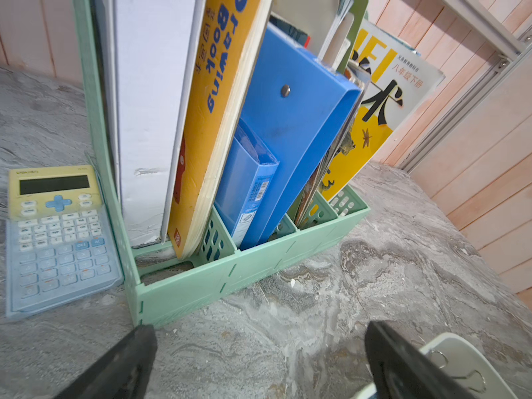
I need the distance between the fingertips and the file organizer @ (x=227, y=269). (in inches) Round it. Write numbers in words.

four inches

